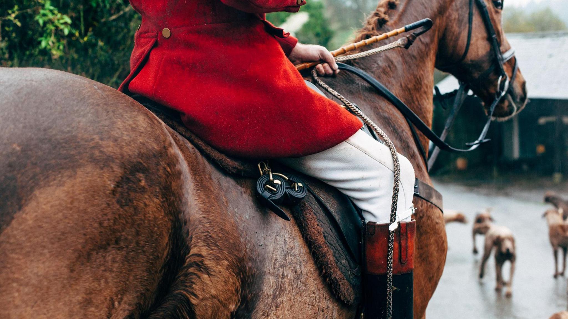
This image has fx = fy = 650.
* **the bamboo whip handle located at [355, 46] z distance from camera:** 1.70 m.
